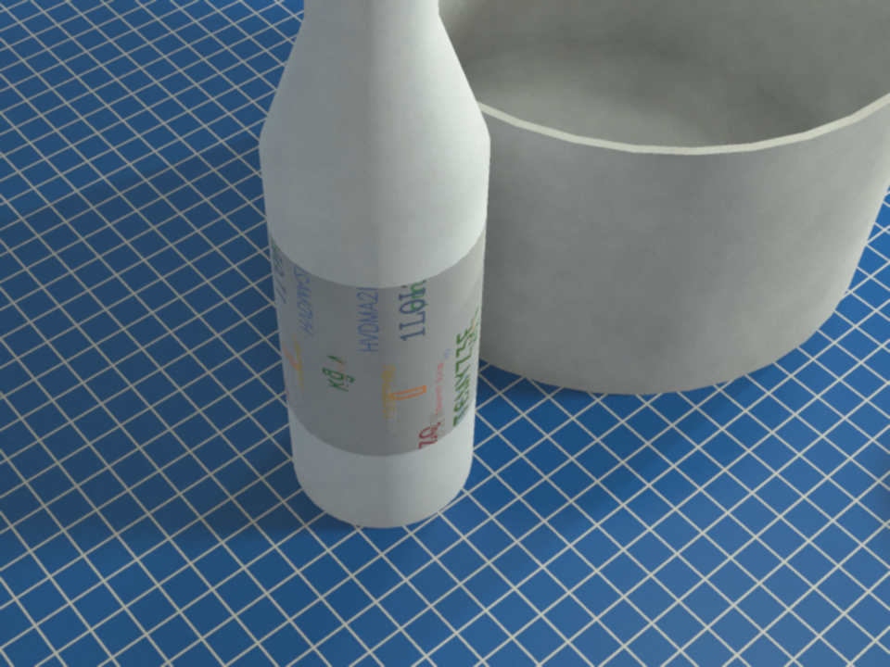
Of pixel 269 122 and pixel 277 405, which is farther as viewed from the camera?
pixel 277 405

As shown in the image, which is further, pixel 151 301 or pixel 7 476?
pixel 151 301

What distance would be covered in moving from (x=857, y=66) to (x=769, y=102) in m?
0.056

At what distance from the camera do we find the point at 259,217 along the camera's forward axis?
1.762 ft

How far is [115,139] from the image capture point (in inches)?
22.21

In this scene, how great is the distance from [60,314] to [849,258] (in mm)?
280

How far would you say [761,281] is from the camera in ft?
1.469

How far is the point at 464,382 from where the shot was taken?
41.3 cm

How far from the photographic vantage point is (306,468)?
0.442 meters

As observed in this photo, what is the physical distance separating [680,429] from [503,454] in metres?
0.061

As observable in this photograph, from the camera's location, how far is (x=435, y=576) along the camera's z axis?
0.436m

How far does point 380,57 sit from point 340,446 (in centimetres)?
13.7

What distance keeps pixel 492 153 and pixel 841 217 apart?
11.8cm

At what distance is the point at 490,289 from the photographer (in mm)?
462

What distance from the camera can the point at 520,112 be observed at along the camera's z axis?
573 mm

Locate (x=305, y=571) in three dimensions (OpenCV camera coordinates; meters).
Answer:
(-0.044, 0.075, 0.437)

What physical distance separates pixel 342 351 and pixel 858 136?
0.167 metres

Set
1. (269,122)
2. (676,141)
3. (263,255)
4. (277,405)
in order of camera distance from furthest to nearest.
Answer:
(676,141) → (263,255) → (277,405) → (269,122)

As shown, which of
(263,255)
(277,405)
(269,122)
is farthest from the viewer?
(263,255)

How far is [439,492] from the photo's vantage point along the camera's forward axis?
44.4 centimetres

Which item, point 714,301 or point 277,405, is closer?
point 714,301

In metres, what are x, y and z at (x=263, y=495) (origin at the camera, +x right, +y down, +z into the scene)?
(-0.059, 0.053, 0.455)

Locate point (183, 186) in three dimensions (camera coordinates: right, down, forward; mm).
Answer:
(-103, -58, 547)
